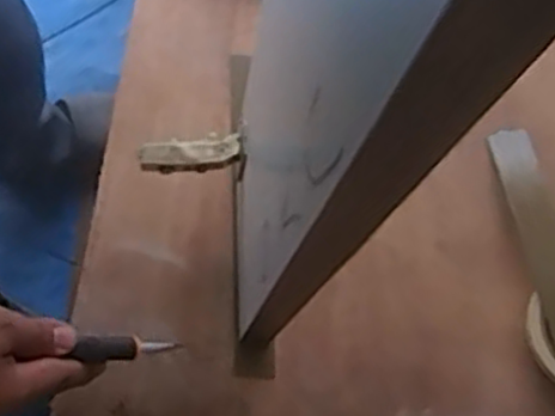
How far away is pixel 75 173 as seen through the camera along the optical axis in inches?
46.77

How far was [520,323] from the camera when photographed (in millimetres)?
624

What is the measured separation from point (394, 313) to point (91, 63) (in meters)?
0.804

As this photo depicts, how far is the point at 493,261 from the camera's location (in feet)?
2.085

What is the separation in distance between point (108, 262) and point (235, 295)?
0.310ft

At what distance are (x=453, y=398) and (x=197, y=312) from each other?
7.25 inches

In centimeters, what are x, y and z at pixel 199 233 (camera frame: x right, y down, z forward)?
(-5.8, 1.8, 62.3)

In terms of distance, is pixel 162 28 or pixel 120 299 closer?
pixel 120 299

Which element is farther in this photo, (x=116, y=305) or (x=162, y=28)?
(x=162, y=28)

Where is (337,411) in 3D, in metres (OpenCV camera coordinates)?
(0.039, 0.139, 0.613)

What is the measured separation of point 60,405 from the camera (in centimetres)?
58.8

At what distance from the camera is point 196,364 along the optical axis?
0.601 meters

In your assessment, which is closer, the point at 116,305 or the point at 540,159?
the point at 116,305

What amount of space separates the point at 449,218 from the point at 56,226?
2.404ft

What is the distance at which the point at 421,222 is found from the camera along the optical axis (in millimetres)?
648

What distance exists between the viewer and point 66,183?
1.186 metres

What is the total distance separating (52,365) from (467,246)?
12.08 inches

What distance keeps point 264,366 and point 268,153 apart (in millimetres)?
159

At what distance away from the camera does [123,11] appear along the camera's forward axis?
52.12 inches

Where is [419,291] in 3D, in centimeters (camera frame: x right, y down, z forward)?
(9.9, 5.8, 63.6)

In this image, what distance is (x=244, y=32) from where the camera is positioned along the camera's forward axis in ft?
2.209
